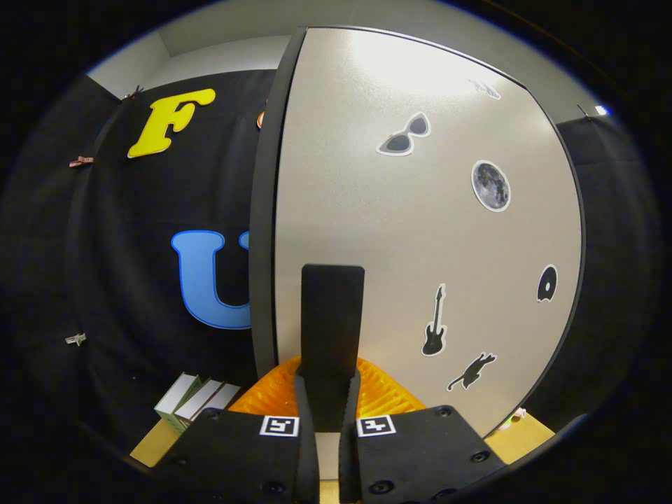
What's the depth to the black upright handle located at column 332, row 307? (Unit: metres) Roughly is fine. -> 0.10 m.
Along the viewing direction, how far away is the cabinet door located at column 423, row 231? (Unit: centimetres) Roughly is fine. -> 14 cm.
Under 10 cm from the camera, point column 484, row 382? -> No.
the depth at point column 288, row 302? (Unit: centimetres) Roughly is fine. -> 13 cm.
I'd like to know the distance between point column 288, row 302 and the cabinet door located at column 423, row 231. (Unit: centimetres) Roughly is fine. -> 10 cm.
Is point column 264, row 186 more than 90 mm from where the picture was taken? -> Yes.
